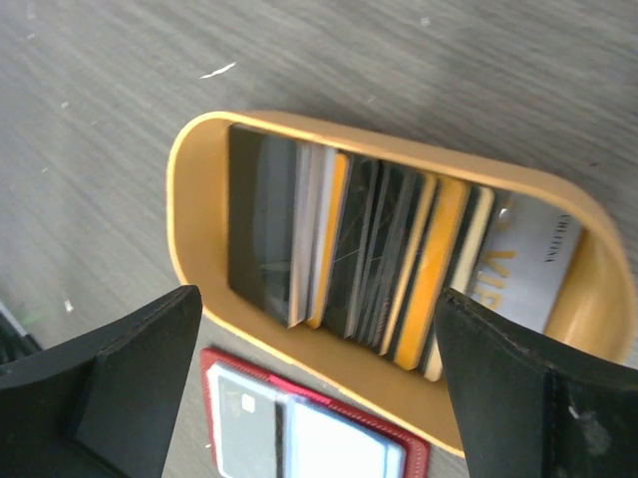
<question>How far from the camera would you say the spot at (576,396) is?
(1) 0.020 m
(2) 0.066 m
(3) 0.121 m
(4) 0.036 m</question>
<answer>(2) 0.066 m</answer>
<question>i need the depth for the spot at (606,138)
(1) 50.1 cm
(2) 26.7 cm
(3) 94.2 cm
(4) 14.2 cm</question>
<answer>(4) 14.2 cm</answer>
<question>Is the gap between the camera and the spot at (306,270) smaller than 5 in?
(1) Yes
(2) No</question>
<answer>(2) No</answer>
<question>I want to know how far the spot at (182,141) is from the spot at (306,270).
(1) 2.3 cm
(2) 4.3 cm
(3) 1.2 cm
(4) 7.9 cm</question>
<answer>(4) 7.9 cm</answer>
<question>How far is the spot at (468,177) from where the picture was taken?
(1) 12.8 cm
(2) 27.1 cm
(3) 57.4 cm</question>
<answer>(1) 12.8 cm</answer>
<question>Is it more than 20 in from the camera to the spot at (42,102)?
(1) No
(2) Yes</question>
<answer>(1) No</answer>
